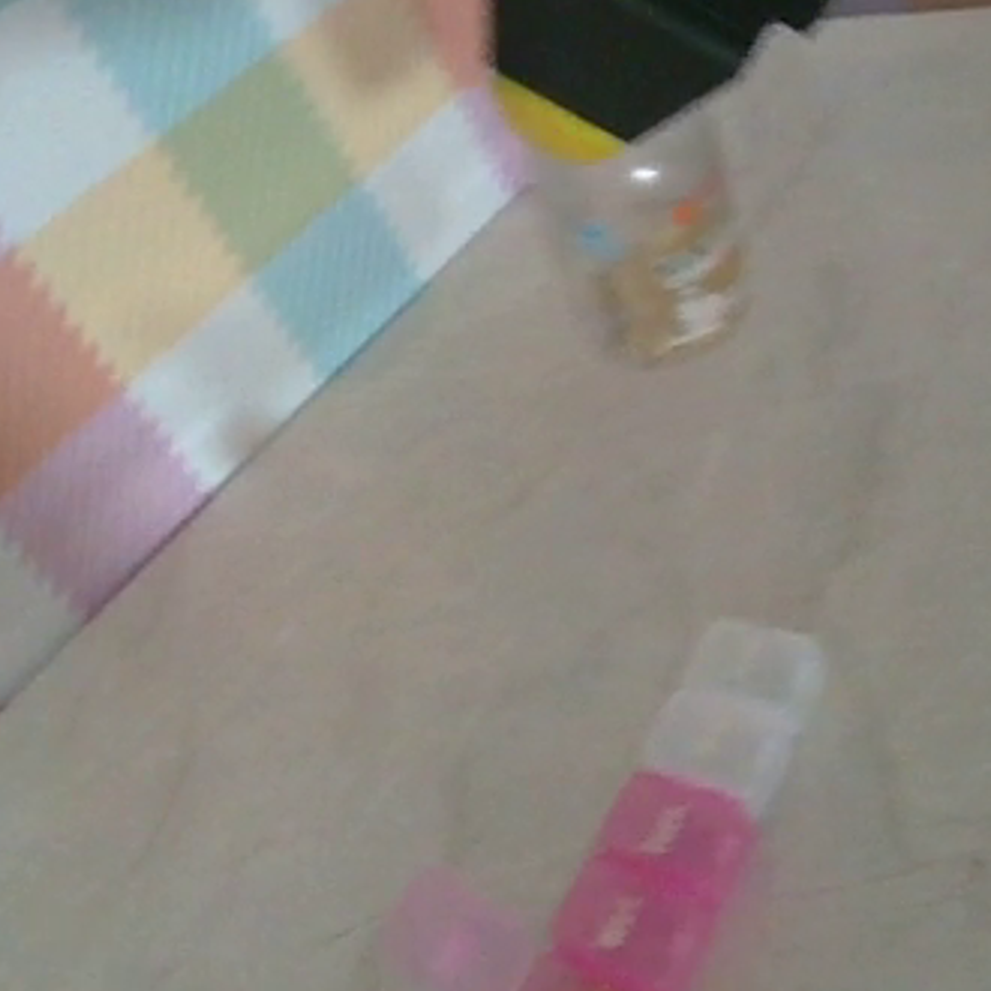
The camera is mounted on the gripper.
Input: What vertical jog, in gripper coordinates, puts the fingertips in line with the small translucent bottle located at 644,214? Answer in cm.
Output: 3.3 cm down
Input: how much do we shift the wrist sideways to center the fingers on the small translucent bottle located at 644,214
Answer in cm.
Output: 2.7 cm right
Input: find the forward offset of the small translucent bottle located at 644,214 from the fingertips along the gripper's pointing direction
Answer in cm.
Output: 21.5 cm
